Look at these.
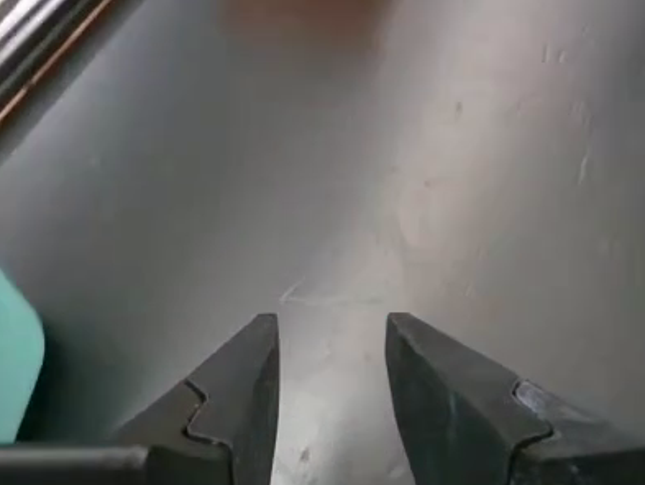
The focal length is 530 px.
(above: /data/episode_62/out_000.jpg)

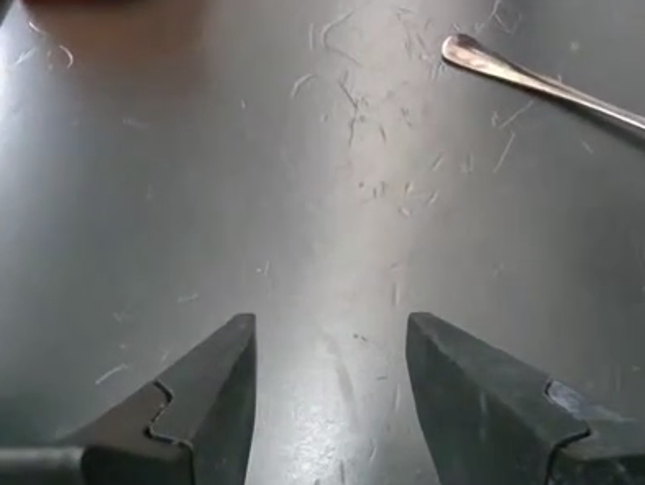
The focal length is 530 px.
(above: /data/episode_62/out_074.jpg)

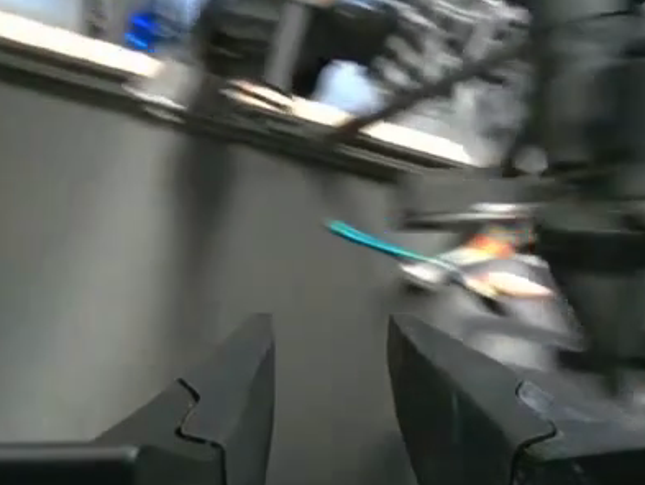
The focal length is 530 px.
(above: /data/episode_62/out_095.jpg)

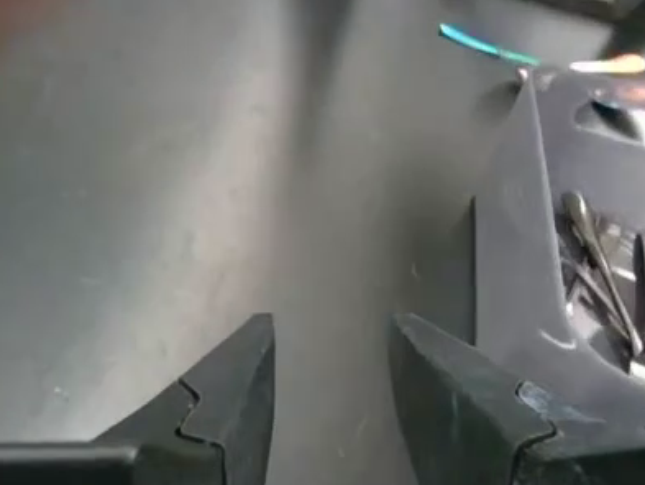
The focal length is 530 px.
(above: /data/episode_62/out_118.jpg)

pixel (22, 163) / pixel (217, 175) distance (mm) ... 109
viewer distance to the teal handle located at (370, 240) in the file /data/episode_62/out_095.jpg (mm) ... 514
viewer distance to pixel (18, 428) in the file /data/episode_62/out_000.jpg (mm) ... 174
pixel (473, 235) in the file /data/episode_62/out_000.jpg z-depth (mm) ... 219
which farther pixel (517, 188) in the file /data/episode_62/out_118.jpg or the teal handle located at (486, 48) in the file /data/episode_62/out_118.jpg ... teal handle located at (486, 48) in the file /data/episode_62/out_118.jpg
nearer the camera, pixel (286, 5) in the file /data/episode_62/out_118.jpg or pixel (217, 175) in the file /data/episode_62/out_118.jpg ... pixel (217, 175) in the file /data/episode_62/out_118.jpg
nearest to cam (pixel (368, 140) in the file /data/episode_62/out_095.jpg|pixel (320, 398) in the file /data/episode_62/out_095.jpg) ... pixel (320, 398) in the file /data/episode_62/out_095.jpg
